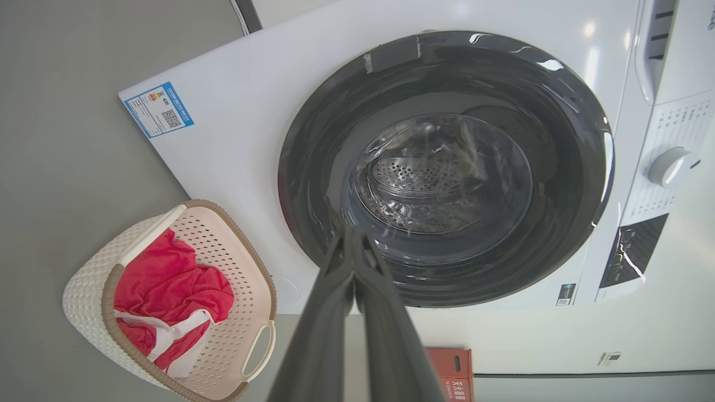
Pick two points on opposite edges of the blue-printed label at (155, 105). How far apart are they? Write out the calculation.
True size ≈ 6.9 cm
Endpoints: (149, 90), (167, 131)
Apparent size = √((167 - 149)² + (131 - 90)²) = 45 px
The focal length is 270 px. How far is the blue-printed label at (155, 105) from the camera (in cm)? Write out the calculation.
Depth = focal length × true size / apparent size = 270 × 6.9 / 45 = 41.4 cm
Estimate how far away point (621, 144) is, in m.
0.34
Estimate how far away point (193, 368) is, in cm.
46.3
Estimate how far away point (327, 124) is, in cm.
38.1
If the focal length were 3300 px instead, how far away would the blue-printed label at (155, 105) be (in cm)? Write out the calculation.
Depth = focal length × true size / apparent size = 3300 × 6.9 / 45 = 506.0 cm
